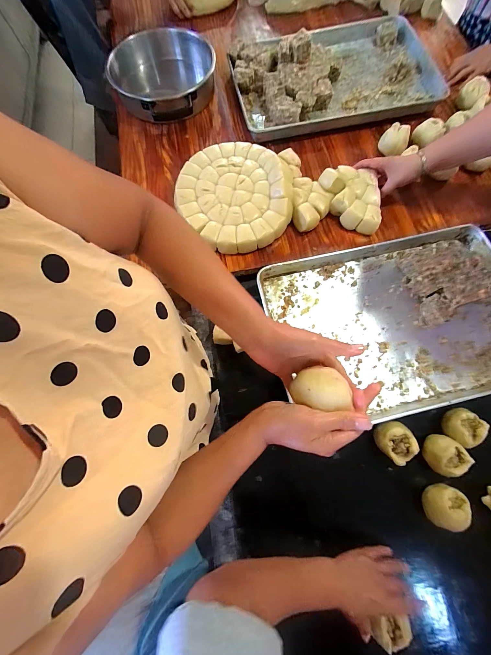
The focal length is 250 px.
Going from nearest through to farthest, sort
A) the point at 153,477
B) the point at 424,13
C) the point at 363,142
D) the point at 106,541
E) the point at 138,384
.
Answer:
the point at 106,541, the point at 153,477, the point at 138,384, the point at 363,142, the point at 424,13

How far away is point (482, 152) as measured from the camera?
56.8 cm

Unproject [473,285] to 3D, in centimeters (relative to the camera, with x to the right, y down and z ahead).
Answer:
(53.8, -10.0, 60.1)

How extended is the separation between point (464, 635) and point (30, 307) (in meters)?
0.86

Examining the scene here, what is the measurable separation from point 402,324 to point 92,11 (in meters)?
1.44

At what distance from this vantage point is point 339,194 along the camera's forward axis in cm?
65.2

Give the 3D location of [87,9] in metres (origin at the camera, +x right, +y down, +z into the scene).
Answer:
(-0.539, -1.085, 0.871)

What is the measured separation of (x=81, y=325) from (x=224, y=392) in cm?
45.8

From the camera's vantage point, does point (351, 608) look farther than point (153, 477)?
Yes

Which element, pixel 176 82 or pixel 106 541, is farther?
pixel 176 82

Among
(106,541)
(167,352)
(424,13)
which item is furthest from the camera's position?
(424,13)

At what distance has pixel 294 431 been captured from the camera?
29.1cm

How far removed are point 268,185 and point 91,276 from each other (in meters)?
0.59

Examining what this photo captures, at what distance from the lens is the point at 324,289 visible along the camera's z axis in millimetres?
661

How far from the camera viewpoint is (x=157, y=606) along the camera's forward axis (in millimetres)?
429

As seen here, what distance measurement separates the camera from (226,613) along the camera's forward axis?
0.30m

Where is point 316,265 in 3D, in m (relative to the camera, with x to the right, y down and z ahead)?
(0.182, -0.159, 0.655)

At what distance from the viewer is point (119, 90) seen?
29.16 inches

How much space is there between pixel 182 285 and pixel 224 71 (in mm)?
967

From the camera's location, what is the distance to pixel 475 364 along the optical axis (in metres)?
0.60

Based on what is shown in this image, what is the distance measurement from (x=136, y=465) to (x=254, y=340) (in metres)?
0.17

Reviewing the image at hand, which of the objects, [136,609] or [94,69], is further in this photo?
[94,69]

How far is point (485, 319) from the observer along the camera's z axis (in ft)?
2.07
